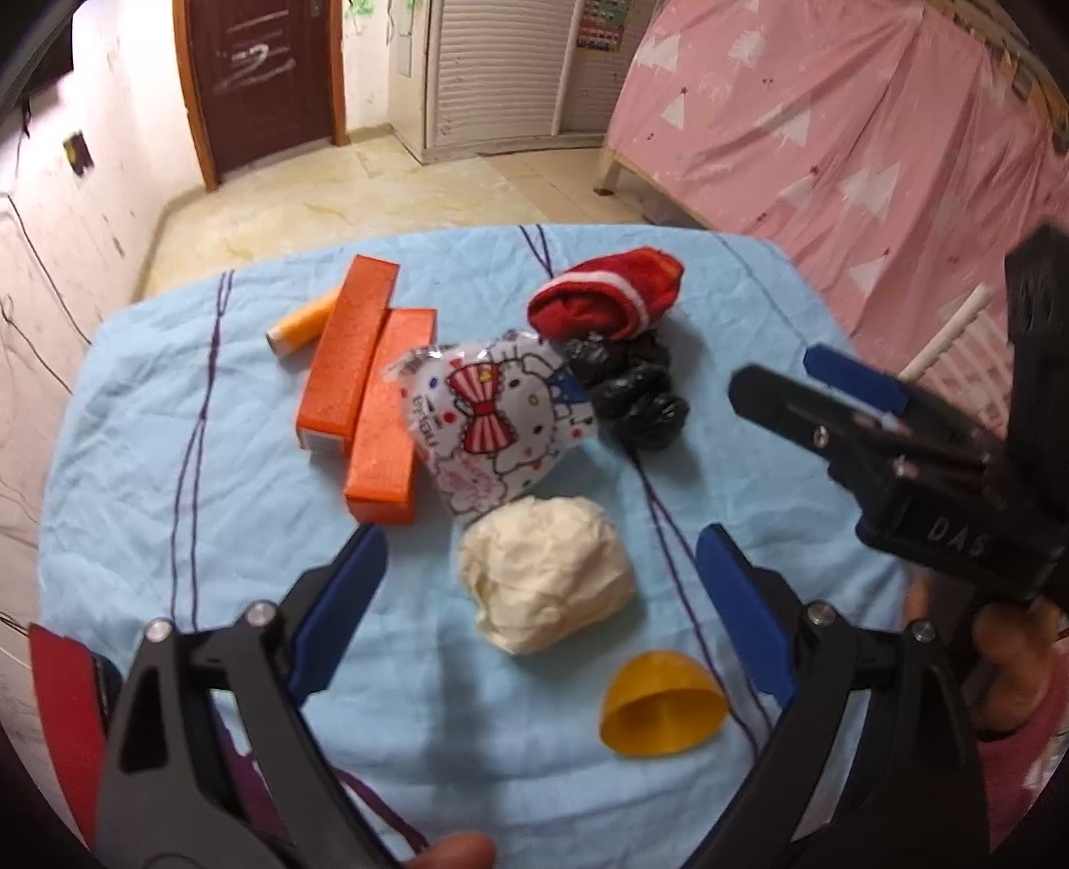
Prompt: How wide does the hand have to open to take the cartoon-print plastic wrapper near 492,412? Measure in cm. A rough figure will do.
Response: 6 centimeters

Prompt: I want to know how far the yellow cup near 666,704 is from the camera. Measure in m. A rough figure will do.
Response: 0.11 meters

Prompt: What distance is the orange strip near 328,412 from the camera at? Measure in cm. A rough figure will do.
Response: 14 centimeters

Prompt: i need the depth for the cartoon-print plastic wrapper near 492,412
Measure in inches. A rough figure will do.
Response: 5 inches

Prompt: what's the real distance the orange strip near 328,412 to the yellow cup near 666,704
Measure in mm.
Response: 162 millimeters

